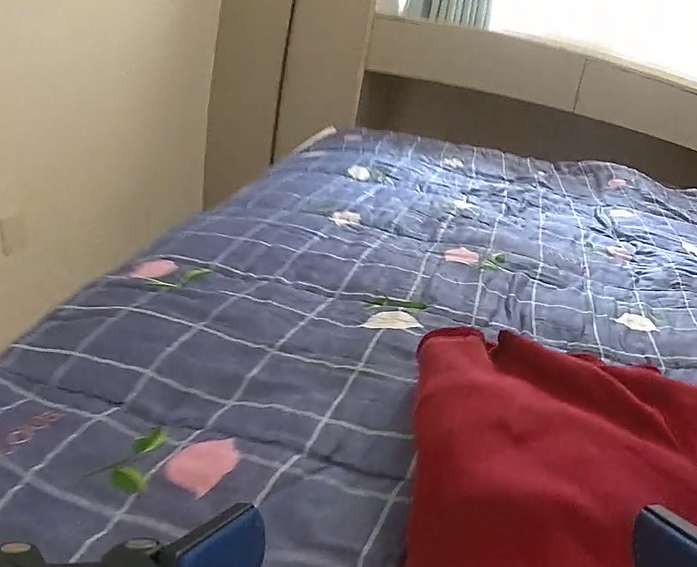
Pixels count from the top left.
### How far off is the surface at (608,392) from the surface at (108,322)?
~38.8 cm

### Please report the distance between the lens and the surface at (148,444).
~33.5 cm

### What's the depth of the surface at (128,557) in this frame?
~8.7 cm

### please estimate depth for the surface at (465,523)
~24.5 cm

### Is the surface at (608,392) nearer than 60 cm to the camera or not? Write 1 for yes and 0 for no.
1

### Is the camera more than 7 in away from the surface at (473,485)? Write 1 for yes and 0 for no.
1

